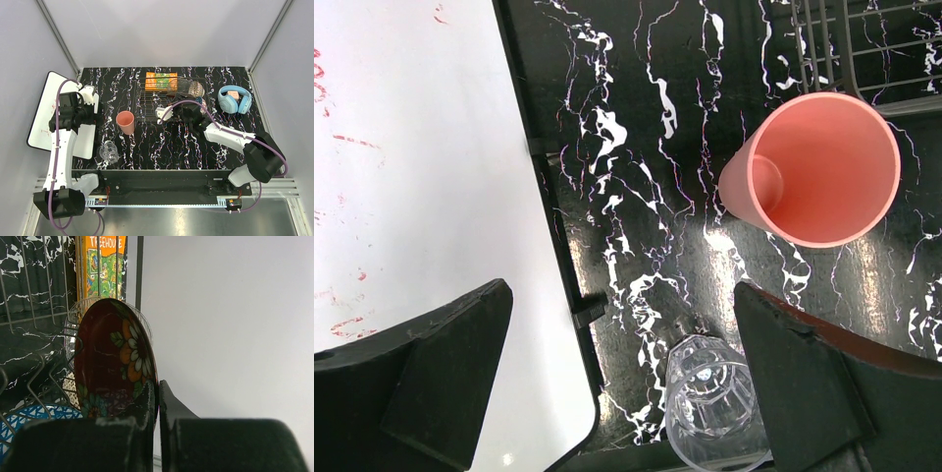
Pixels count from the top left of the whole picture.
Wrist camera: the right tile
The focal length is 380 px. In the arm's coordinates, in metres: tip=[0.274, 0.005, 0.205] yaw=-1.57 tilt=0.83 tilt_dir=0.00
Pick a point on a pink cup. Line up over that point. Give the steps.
Pink cup: pixel (814, 167)
Spot straight below the gripper: (626, 252)
Error right in the image ≈ 0.143 m
Error up in the image ≈ 0.070 m
Image right, in the arm's axes = (cos(yaw), sin(yaw)) = (cos(-1.57), sin(-1.57)) = (0.001, -1.000)
Image up, in the arm's axes = (-sin(yaw), cos(yaw)) = (1.000, 0.001)
Move = error right * image right + error up * image up = 0.143 * (0.001, -1.000) + 0.070 * (1.000, 0.001) = (0.070, -0.143) m
Goal = tip + move = (0.274, 0.005) + (0.070, -0.143) = (0.344, -0.138) m
Length of the move = sqrt(0.070^2 + (-0.143)^2) = 0.159 m
Lined up before the move (within 0.02 m)? 0.159 >= 0.02, so no
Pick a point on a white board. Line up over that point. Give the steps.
White board: pixel (413, 177)
Spot straight below the gripper: (626, 252)
Error right in the image ≈ -0.136 m
Error up in the image ≈ 0.053 m
Image right, in the arm's axes = (cos(yaw), sin(yaw)) = (cos(-1.57), sin(-1.57)) = (0.001, -1.000)
Image up, in the arm's axes = (-sin(yaw), cos(yaw)) = (1.000, 0.001)
Move = error right * image right + error up * image up = -0.136 * (0.001, -1.000) + 0.053 * (1.000, 0.001) = (0.053, 0.136) m
Goal = tip + move = (0.274, 0.005) + (0.053, 0.136) = (0.327, 0.141) m
Length of the move = sqrt(0.053^2 + 0.136^2) = 0.146 m
Lined up before the move (within 0.02 m)? 0.146 >= 0.02, so no
